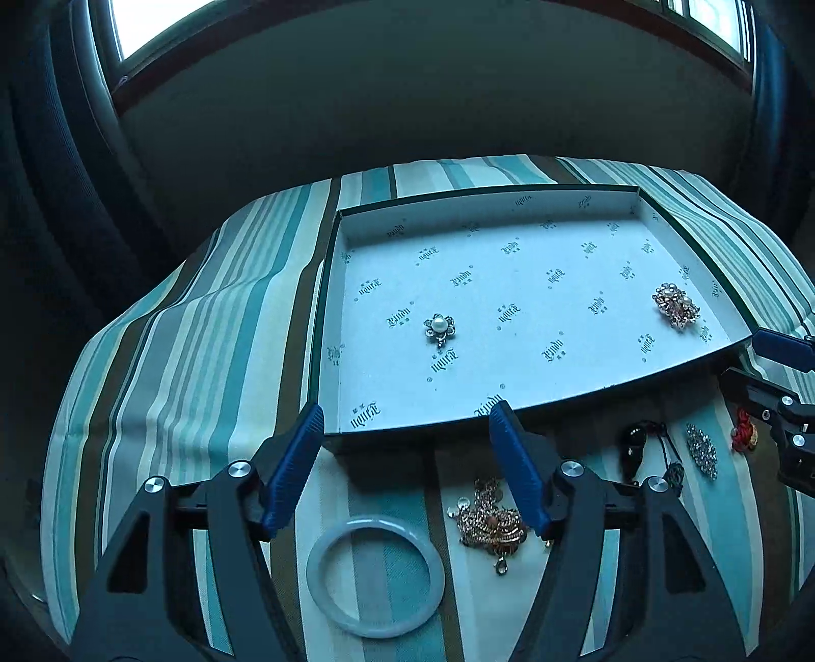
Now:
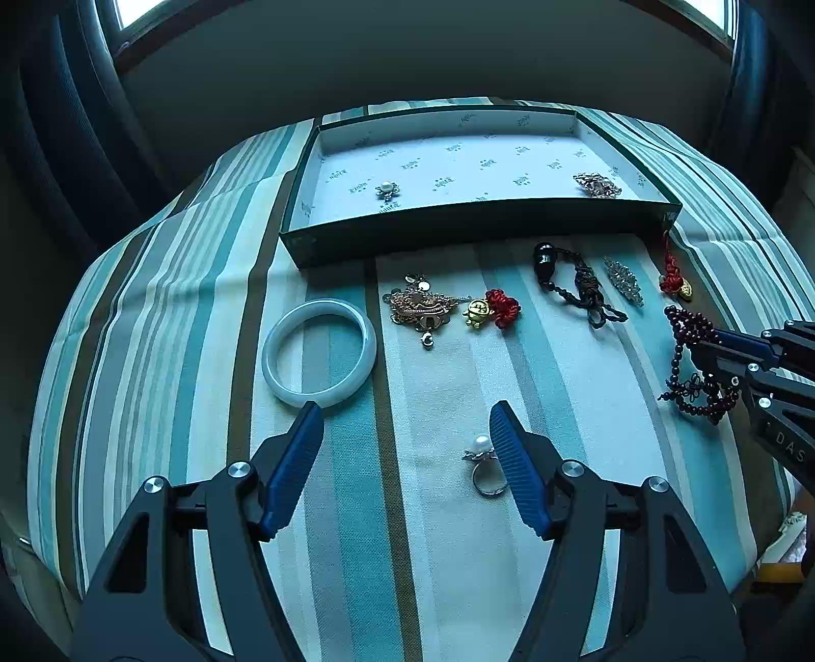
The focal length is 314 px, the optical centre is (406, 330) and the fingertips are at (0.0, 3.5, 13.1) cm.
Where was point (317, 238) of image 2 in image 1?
[359, 439]
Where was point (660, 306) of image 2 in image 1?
[730, 466]
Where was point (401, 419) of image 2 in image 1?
[472, 653]
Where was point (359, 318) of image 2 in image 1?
[421, 544]
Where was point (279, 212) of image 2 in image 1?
[299, 342]
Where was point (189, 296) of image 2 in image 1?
[198, 457]
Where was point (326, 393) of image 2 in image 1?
[390, 629]
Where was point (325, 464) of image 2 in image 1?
out of view
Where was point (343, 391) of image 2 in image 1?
[409, 626]
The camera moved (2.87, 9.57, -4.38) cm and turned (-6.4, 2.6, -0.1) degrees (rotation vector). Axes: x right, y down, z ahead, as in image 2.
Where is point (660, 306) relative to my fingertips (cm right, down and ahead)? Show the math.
Match in image 1: (730, 466)
Lens distortion: too large to triangulate
Depth ≈ 16.8 cm
Right of the camera ≈ 18.0 cm
Down from the camera ≈ -1.7 cm
Offset = (right, down, depth) - fingertips = (18.0, -1.7, 16.8) - (0.0, 3.5, 13.1) = (18.0, -5.2, 3.7) cm
Is that point where the fingertips would close? no
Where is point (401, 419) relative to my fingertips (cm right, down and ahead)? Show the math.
Match in image 1: (472, 653)
Lens distortion: too large to triangulate
Depth ≈ 15.1 cm
Right of the camera = (x - centre x) × depth / focal length = (401 - 406) × 15.1 / 314 = -0.2 cm
Down from the camera = (y - centre y) × depth / focal length = (419 - 330) × 15.1 / 314 = 4.3 cm
Offset = (right, down, depth) - fingertips = (-0.2, 4.3, 15.1) - (0.0, 3.5, 13.1) = (-0.2, 0.8, 2.0) cm
Is that point where the fingertips would close? no
